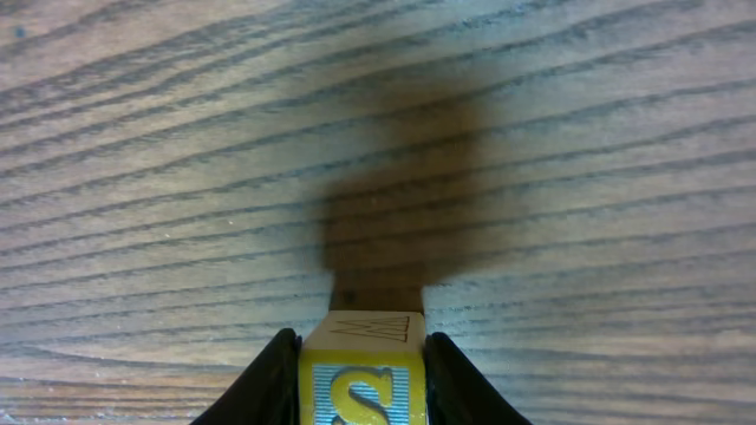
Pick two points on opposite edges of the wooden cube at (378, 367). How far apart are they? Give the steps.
Actual span ≈ 2.5 cm
Edges: (299, 367), (423, 367)
Apparent span = 423 - 299 = 124 px
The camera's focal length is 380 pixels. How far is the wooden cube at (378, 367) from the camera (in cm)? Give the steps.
Depth = focal length * actual span / apparent span = 380 * 2.5 / 124 = 7.7 cm
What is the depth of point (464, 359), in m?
0.077
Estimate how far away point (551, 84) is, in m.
0.096
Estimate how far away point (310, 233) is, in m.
0.115
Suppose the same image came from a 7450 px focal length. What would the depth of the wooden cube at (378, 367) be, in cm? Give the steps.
Depth = focal length * actual span / apparent span = 7450 * 2.5 / 124 = 150.2 cm
